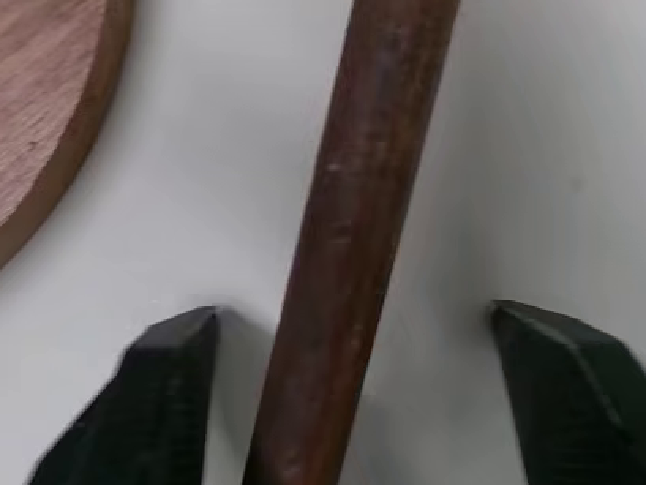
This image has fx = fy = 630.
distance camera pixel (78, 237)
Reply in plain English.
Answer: I'd estimate 109 millimetres.
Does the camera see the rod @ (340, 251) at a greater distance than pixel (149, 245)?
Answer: No.
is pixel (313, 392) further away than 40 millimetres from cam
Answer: Yes.
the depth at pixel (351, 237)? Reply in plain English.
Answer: Pixel (351, 237) sits about 78 millimetres away.
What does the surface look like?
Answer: It is a plain, smooth, whitish-grey surface.
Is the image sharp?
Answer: No, the image is somewhat blurry.
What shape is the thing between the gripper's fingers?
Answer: It is long, straight and narrow, like a stick.
